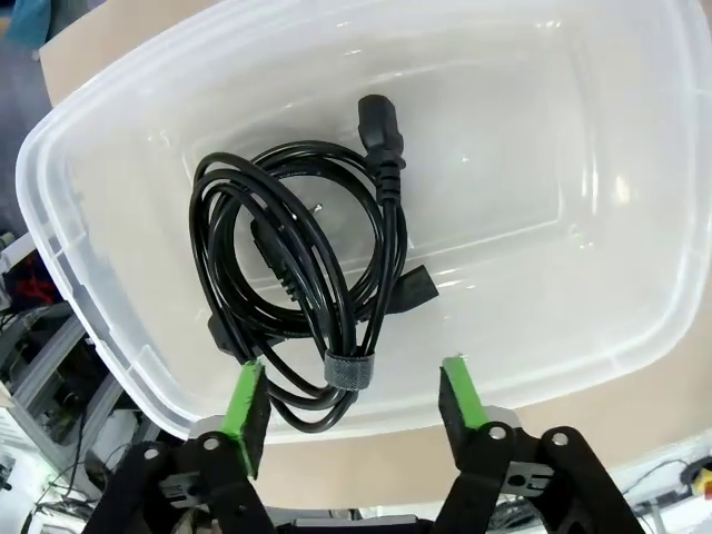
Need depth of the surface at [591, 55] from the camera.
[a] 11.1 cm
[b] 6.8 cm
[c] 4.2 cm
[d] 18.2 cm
[d]
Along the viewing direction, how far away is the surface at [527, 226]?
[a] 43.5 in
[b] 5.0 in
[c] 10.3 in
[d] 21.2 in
[c]
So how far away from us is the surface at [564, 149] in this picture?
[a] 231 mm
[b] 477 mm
[a]
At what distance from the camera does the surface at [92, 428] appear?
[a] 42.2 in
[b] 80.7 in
[a]
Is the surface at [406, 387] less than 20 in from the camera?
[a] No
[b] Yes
[b]
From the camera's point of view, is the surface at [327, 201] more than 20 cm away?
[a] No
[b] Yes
[b]
